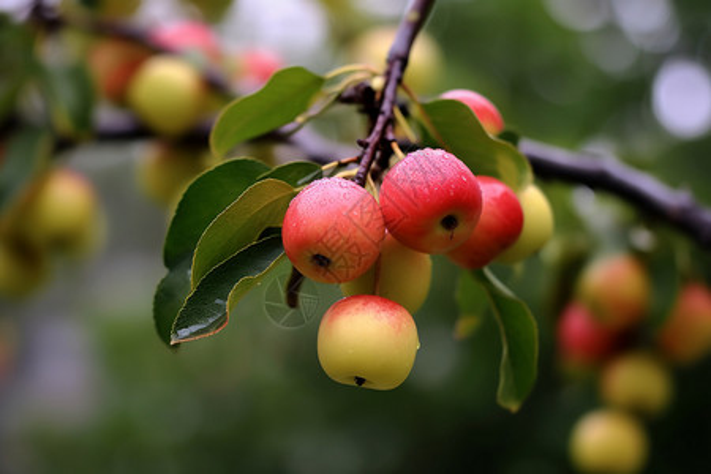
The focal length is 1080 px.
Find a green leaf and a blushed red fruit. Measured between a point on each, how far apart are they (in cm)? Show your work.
Green leaf: pixel (512, 342), depth ≈ 37.5 cm
Blushed red fruit: pixel (430, 201), depth ≈ 31.3 cm
Offset across the image ≈ 5.7 cm
Depth offset = 37.5 − 31.3 = 6.2 cm
Distance = √(offset across the image² + depth offset²) = √(5.7² + 6.2²) = 8.4 cm
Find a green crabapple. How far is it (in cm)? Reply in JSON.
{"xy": [367, 342], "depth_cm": 31.1}
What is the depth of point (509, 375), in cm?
37.6
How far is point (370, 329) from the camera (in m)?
0.312
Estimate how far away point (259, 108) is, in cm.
38.7
